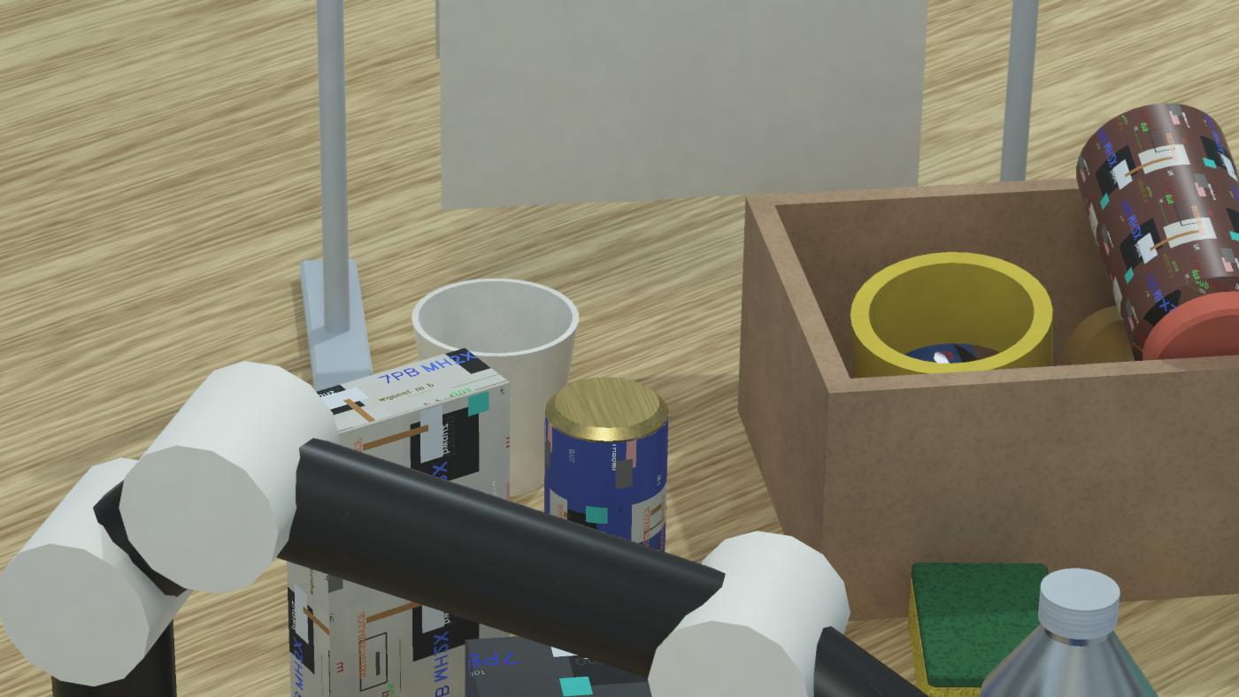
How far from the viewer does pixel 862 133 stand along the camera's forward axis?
1863 millimetres

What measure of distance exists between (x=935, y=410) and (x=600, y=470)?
0.164 m

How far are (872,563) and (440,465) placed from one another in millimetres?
230

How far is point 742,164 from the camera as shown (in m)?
1.864

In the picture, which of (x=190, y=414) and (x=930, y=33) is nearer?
(x=190, y=414)

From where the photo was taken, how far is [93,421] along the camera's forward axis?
182.7cm

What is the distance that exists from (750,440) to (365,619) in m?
0.321

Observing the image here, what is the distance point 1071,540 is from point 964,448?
0.075 metres

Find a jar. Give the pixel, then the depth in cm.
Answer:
(1166,228), 168.0 cm

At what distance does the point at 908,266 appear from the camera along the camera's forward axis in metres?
1.724

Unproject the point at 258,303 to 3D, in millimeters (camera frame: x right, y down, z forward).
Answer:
(-190, -24, 1941)

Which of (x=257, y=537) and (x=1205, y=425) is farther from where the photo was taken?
(x=1205, y=425)

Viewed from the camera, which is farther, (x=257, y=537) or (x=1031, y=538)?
(x=1031, y=538)

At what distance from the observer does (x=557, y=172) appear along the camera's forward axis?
1.851m

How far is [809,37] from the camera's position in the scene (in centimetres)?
183.7

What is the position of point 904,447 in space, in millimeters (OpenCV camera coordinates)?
(127, 44, 1636)

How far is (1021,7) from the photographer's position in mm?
1851

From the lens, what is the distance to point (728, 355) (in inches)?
74.77
